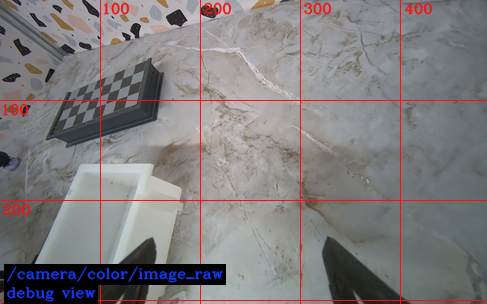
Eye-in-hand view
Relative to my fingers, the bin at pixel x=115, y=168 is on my left.
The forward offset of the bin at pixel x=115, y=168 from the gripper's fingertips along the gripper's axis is 11.3 centimeters.
